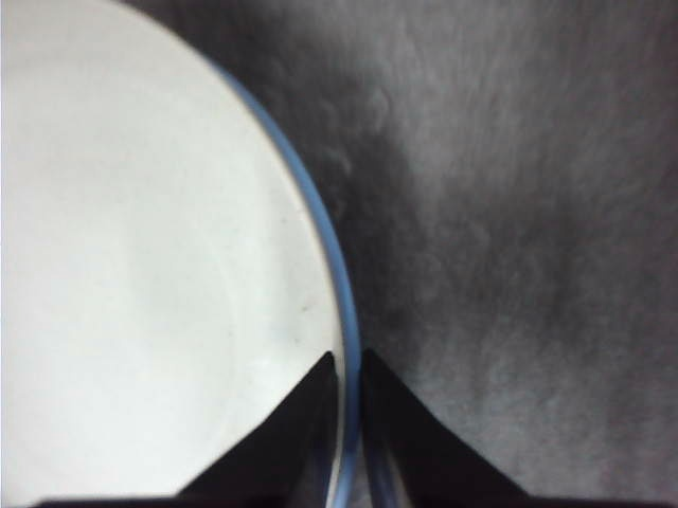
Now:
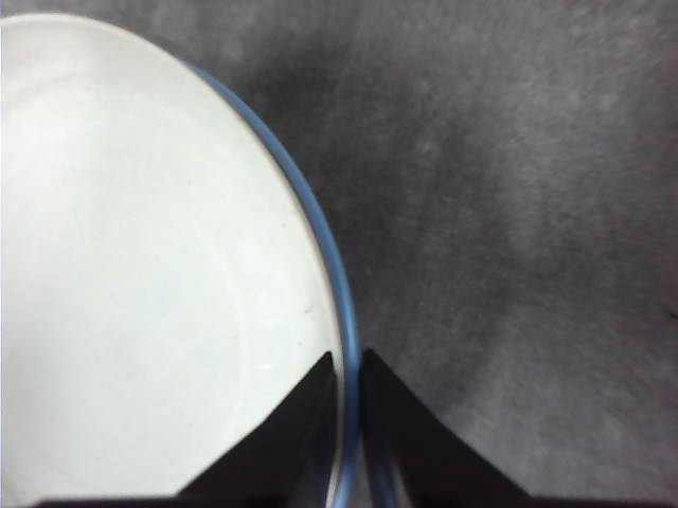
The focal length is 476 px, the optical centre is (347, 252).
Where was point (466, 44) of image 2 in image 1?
out of view
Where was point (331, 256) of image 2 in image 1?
moved
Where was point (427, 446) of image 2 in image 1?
on the gripper
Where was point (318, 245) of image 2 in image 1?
moved
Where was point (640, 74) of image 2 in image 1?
out of view
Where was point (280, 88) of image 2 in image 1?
out of view
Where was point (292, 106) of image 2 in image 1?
out of view
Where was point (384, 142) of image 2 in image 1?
out of view
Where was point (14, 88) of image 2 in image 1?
out of view
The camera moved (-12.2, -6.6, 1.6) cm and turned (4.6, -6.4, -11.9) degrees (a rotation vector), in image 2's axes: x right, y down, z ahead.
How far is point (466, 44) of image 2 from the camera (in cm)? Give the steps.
Match in image 1: out of view, so can't triangulate
Depth ≈ 20.9 cm
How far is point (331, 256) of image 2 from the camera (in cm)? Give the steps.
Match in image 1: it moved, so can't triangulate
Depth ≈ 12.1 cm
